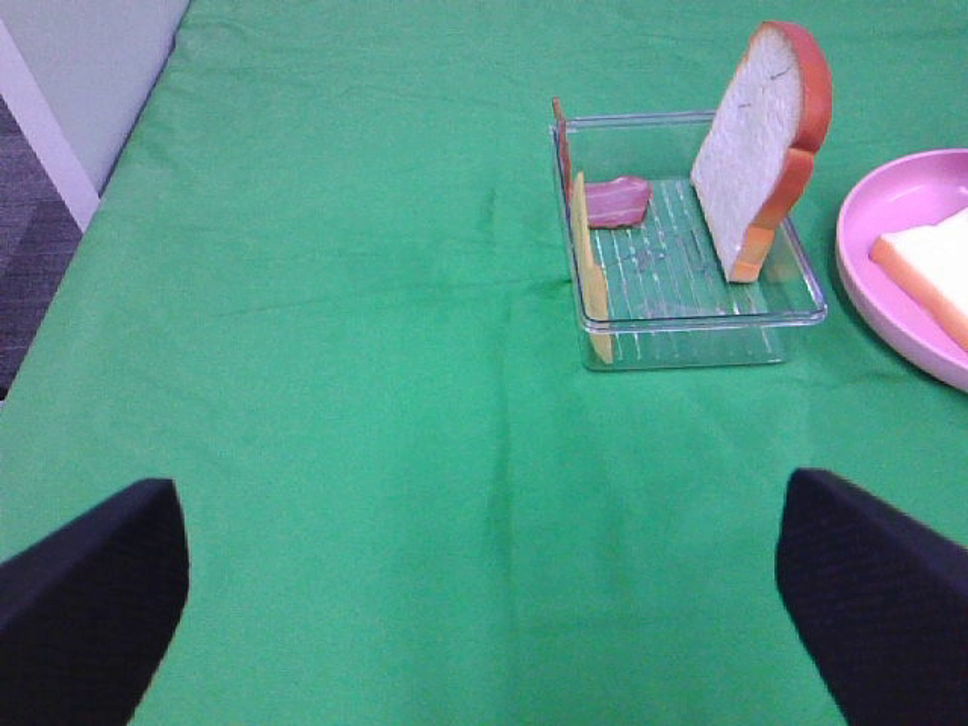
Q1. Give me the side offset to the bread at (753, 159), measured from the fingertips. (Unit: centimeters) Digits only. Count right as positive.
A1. 16.7

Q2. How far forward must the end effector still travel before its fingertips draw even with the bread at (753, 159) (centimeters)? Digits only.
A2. 34.9

